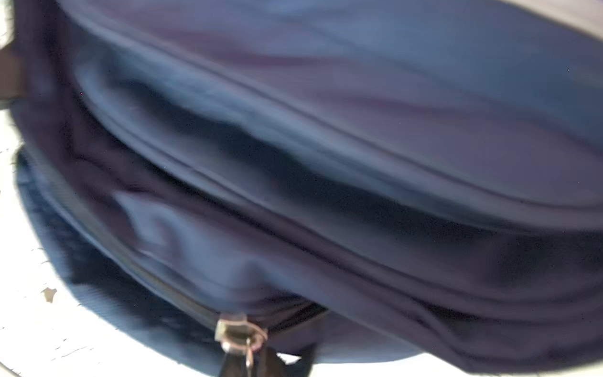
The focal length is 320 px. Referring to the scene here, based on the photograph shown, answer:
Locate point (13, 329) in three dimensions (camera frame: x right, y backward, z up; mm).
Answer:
(-234, -227, -108)

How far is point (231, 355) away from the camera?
0.085 m

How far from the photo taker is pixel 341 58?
84mm

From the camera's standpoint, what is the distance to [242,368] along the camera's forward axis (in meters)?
0.083

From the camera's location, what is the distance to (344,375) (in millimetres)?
205

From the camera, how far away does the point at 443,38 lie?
83 millimetres

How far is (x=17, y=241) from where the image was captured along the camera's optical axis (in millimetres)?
222

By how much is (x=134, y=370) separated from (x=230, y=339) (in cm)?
19.2

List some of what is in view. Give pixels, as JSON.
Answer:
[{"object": "bag", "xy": [343, 104]}]

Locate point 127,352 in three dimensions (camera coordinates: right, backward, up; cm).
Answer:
(-12.7, -21.9, -11.2)

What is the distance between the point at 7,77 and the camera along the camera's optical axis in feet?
0.314

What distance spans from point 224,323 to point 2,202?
0.846ft

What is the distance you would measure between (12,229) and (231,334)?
9.93 inches

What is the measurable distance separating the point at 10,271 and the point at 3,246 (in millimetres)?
20

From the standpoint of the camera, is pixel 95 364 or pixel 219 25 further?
pixel 95 364

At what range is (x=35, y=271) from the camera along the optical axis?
0.728 ft

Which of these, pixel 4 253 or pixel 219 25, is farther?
pixel 4 253
